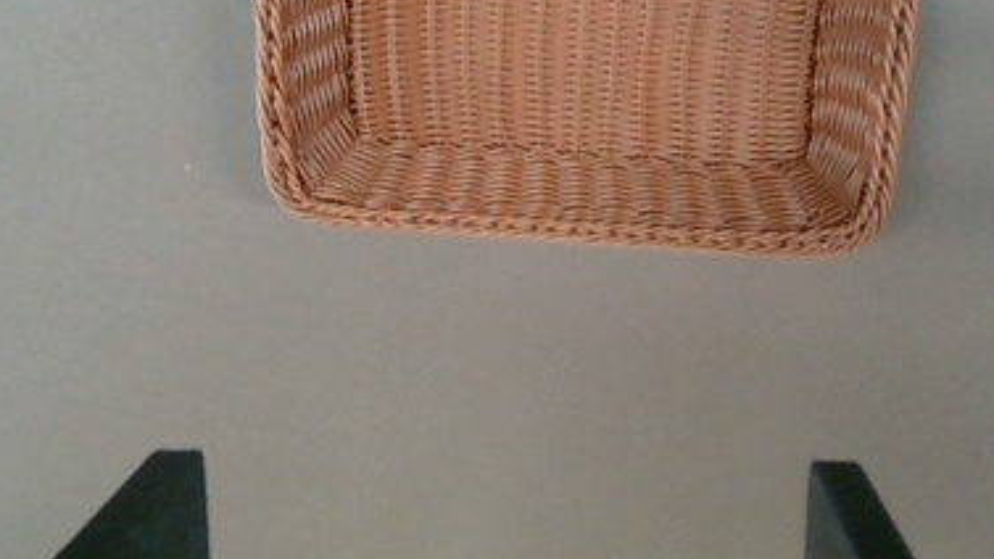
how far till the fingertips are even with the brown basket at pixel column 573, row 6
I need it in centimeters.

Around 43.9 centimeters.

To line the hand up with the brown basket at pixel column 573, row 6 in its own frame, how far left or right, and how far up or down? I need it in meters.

Right by 0.010 meters; up by 0.096 meters.

